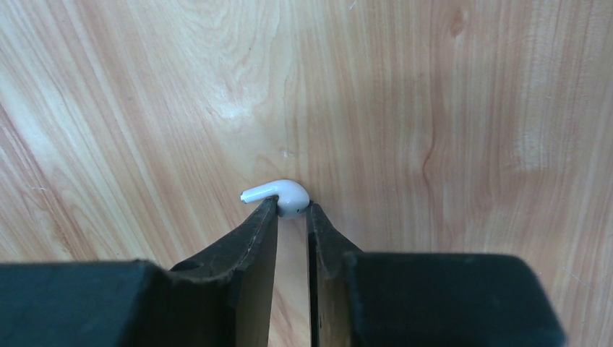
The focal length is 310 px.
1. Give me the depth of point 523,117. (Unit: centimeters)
13.0 centimeters.
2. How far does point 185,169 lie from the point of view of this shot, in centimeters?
14.5 centimeters.
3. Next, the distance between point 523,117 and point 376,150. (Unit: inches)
2.5 inches.
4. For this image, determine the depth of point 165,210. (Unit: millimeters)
154 millimeters.
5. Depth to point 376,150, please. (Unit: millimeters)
138 millimeters.
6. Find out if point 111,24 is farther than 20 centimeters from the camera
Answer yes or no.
No.
